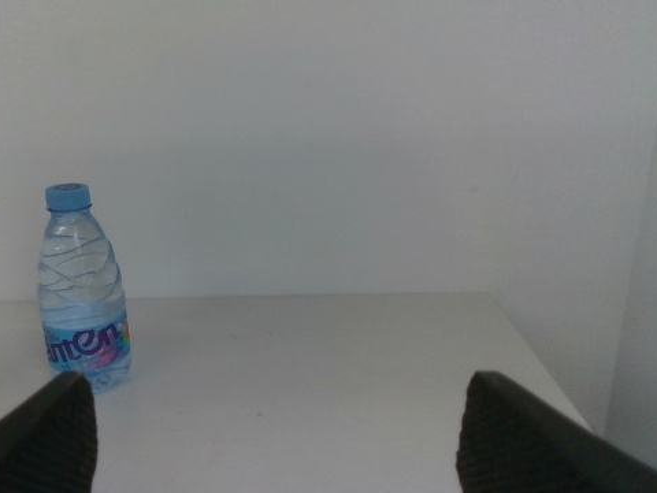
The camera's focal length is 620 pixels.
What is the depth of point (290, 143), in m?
0.61
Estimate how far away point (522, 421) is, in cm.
9.5
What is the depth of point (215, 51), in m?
0.58
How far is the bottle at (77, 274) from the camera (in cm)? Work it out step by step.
Physical size ≈ 16.5 cm
Edge pixels: (63, 184), (97, 393)
Size in pixels = √((97 - 63)² + (393 - 184)²) = 212 px
Depth = focal length × physical size / size in pixels = 620 × 16.5 / 212 = 48.3 cm
